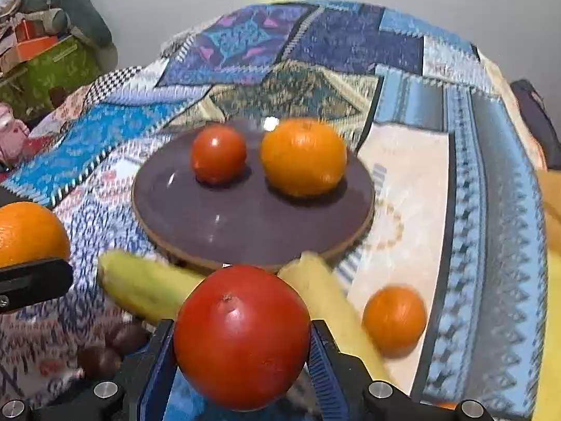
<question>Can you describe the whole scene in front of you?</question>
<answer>A patchwork-style cloth with many blue and multicoloured patterns covers the surface, and a dark round plate holding a red and an orange round item sits on it. Nearer to me there are long yellowish items that look like bananas, more orange round fruit and a red tomato between my gripper's fingers. A plain greyish wall is behind, with some colourful items at the upper left.</answer>
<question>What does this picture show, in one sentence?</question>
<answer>A red tomato is at my gripper's fingers, above a surface covered in patterned cloth with a dark plate and other fruit on it.</answer>
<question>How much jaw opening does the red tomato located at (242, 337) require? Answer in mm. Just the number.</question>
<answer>45</answer>
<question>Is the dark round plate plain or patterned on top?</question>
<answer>Plain</answer>
